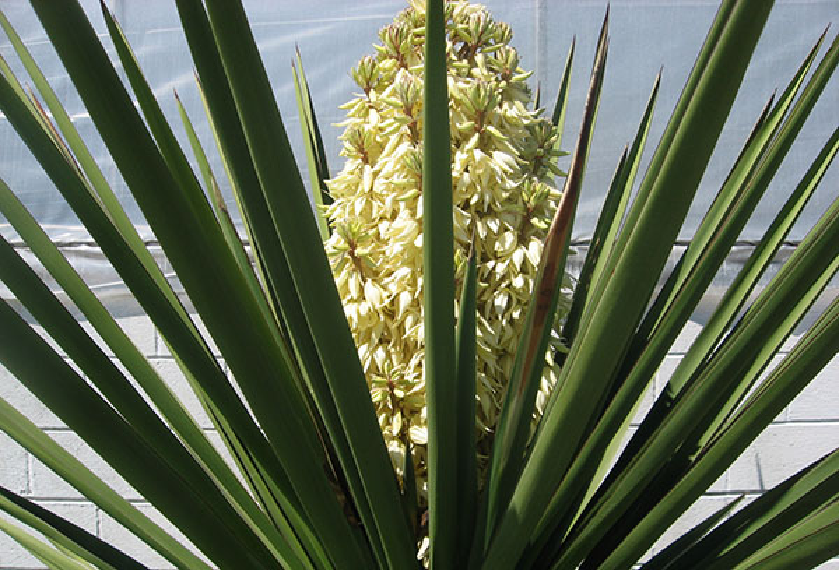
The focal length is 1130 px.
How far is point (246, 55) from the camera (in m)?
1.166
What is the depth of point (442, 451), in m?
1.361
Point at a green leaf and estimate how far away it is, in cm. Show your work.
Pixel: (541, 315)
Edge pixels: (487, 532), (604, 21)
Size in pixels = √((604 − 487)² + (532 − 21)²) = 524 px
Physical size ≈ 65.0 cm
Distance = focal length × physical size / size in pixels = 1130 × 65.0 / 524 = 140.2 cm
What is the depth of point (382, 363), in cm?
154.2
